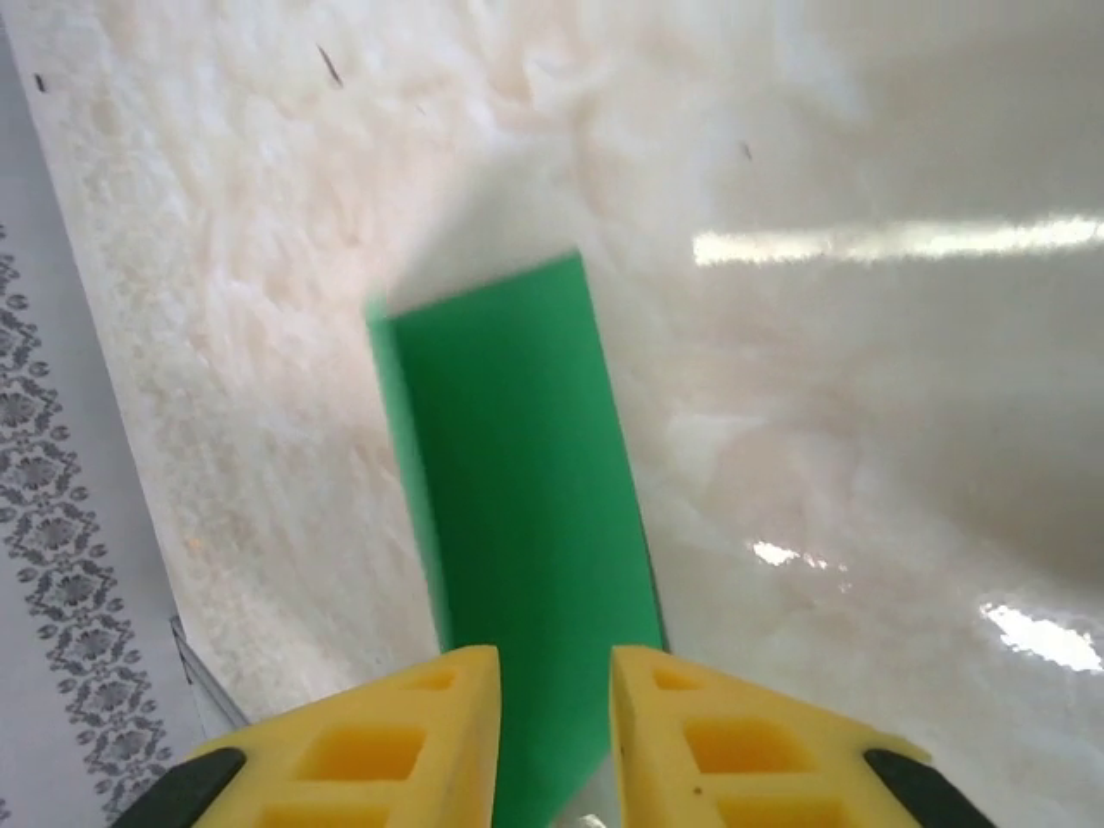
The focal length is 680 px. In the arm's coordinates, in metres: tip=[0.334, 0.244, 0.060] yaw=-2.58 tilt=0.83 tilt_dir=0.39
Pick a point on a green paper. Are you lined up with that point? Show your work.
Green paper: pixel (526, 337)
Going straight down, the gripper lands at: (763, 547)
Offset right in the image ≈ -0.060 m
Offset up in the image ≈ 0.032 m
Image right, in the arm's axes = (cos(yaw), sin(yaw)) = (cos(-2.58), sin(-2.58)) = (-0.846, -0.533)
Image up, in the arm's axes = (-sin(yaw), cos(yaw)) = (0.533, -0.846)
Move = offset right × image right + offset up × image up = -0.060 × (-0.846, -0.533) + 0.032 × (0.533, -0.846) = (0.068, 0.005) m
Goal = tip + move = (0.334, 0.244) + (0.068, 0.005) = (0.402, 0.249) m
Distance to move = √(0.068² + 0.005²) = 0.068 m
Lined up (within 0.02 m)? 0.068 ≥ 0.02, so no
